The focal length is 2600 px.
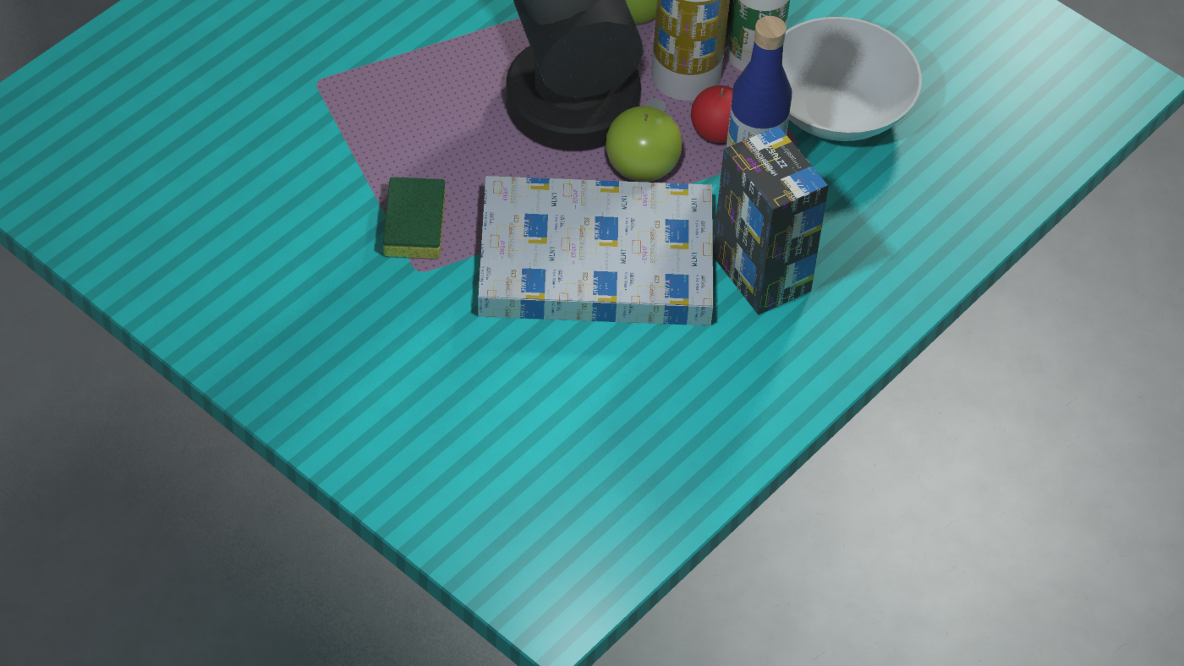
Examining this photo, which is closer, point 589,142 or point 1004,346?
point 589,142

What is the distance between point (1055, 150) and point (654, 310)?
49.9cm

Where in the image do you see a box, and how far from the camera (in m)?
(769, 219), 2.511 m

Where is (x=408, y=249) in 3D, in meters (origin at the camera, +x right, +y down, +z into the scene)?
(-0.187, -0.085, 2.644)

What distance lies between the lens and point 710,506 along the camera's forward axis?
2483mm

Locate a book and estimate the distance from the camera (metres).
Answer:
[596,251], 2.629 metres

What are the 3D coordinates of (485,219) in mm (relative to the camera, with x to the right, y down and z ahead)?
(-109, -116, 2649)

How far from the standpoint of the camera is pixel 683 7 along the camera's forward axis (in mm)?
2692

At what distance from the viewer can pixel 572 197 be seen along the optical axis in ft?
8.764

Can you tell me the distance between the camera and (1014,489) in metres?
3.565

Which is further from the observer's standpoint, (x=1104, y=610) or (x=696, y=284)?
(x=1104, y=610)

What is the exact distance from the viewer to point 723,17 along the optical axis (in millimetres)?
2725

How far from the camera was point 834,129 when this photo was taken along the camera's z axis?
8.892 feet

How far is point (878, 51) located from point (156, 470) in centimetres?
125.5

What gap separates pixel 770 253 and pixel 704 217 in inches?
5.19

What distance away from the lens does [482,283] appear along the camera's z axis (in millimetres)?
2598

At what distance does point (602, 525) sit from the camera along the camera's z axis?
2466 mm

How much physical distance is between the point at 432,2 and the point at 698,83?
32.2 cm

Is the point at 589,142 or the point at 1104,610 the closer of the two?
the point at 589,142
